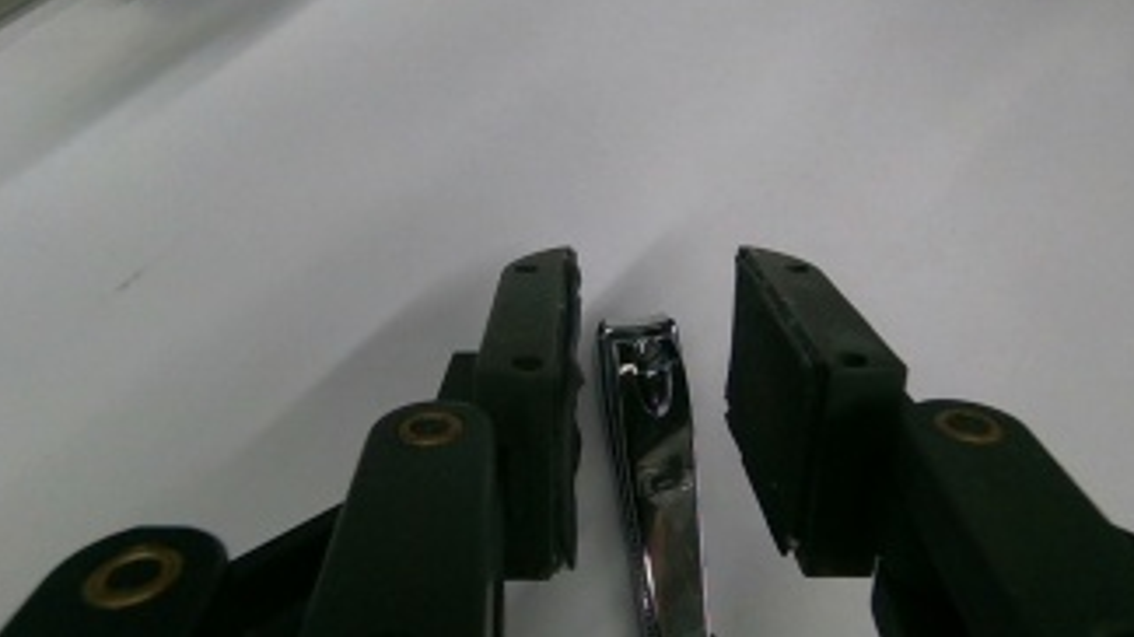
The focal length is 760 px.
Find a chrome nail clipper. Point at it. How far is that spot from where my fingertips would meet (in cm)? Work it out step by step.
Where the fingertips would meet: pixel (672, 328), depth ~ 11.2 cm
Chrome nail clipper: pixel (659, 509), depth ~ 11.4 cm
Ahead = object depth - fingertip depth = 11.4 - 11.2 = 0.2 cm
Right of the fingertips ~ -0.2 cm
Down from the fingertips ~ 2.7 cm
Total distance = sqrt(ahead**2 + right**2 + down**2) = sqrt(0.2**2 + (-0.2)**2 + 2.7**2) = 2.7 cm
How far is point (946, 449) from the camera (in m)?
0.07
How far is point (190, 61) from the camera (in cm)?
12.0
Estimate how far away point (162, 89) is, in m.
0.12
